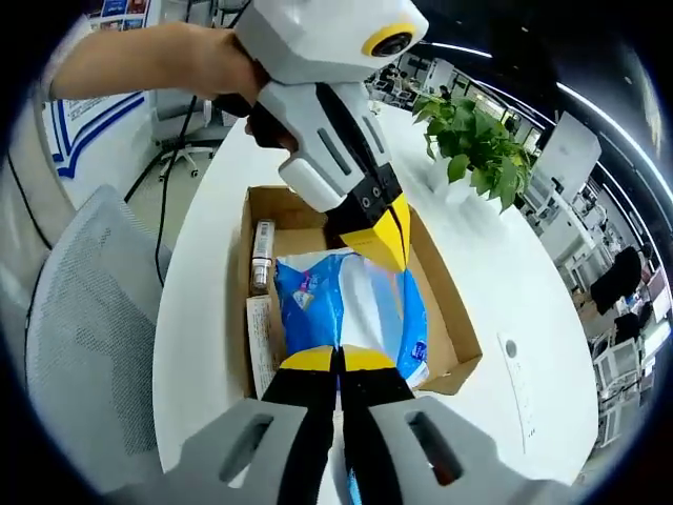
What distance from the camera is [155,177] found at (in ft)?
4.760

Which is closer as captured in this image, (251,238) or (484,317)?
(251,238)

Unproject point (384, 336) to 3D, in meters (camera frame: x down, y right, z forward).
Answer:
(0.058, 0.031, 0.137)

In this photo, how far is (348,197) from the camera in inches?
4.22

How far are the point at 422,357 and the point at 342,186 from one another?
128 millimetres

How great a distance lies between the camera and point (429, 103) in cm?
45.5

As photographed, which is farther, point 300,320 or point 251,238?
point 251,238

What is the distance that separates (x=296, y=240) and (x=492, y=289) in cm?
42.6

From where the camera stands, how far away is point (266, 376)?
0.173 meters

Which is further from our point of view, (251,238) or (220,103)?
(251,238)

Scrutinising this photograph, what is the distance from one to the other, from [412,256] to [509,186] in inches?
13.38

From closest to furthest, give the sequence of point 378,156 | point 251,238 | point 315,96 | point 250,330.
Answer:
point 315,96 < point 378,156 < point 250,330 < point 251,238

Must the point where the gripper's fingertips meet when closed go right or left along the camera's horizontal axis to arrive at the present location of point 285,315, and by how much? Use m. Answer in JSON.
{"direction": "left", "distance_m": 0.046}

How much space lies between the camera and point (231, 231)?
1.141 feet

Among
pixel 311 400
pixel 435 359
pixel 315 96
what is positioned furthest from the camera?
pixel 435 359

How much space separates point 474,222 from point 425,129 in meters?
0.891

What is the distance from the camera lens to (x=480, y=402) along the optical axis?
0.234 m

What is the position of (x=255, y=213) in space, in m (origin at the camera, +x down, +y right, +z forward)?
(-0.056, -0.128, 0.327)

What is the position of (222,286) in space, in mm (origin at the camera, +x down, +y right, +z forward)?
(54, -164, 283)

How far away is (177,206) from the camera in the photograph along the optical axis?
1.326 meters

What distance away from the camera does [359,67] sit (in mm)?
86

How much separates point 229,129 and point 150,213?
50.06 inches

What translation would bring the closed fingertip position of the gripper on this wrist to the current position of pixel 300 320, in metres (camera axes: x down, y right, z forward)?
(-0.010, -0.034, 0.005)

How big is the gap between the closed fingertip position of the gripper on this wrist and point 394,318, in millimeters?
33

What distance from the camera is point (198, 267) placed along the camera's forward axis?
0.952 ft

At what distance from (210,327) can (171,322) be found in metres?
0.062

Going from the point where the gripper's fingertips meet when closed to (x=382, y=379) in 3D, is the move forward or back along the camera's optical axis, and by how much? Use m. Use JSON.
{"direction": "back", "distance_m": 0.054}
